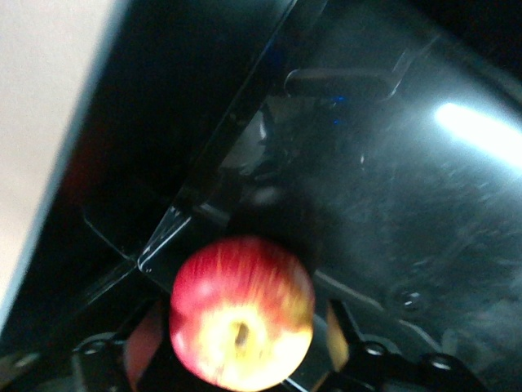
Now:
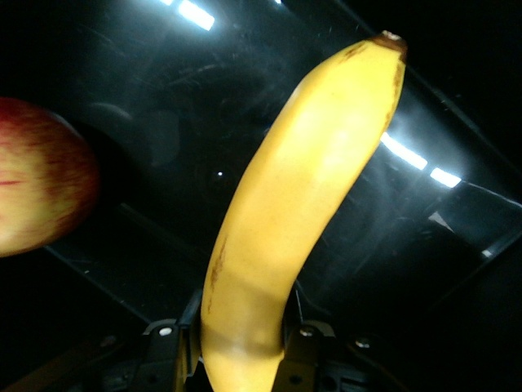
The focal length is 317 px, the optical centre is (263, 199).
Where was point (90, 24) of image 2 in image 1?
[294, 160]
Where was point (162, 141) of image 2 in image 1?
[357, 262]
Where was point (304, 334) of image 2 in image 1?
on the gripper
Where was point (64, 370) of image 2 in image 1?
on the gripper
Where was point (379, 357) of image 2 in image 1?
on the gripper
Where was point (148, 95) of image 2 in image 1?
[347, 222]
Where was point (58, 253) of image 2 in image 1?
hidden
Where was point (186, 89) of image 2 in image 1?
[387, 218]
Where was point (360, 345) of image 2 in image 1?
on the gripper
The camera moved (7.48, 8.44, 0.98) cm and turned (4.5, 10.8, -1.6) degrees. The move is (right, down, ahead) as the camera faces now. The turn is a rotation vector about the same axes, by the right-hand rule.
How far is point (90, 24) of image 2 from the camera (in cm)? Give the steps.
Match in image 1: (294, 160)
Lens distortion: small
With the camera's turn undone = (294, 160) rotated by (-4.5, -10.8, 1.6) degrees = (235, 185)
Shift in y = 185 - 24 = 161 px
Pixels from centre = 185 - 199 = -14 px
Depth = (focal length * move down - pixels from centre * move ahead) / shift = (317 * 8.44 - (-14) * 0.98) / 161 = (2675.48 - (-13.72)) / 161 = 2689.2 / 161 = 16.7 cm
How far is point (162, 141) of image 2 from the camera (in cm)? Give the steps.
Match in image 1: (357, 262)
Lens distortion: small
With the camera's turn undone = (357, 262) rotated by (-4.5, -10.8, 1.6) degrees = (294, 287)
Shift in y = 287 - 141 = 146 px
Pixels from centre = 287 - 199 = 88 px
Depth = (focal length * move down - pixels from centre * move ahead) / shift = (317 * 8.44 - 88 * 0.98) / 146 = (2675.48 - 86.24) / 146 = 2589.24 / 146 = 17.7 cm
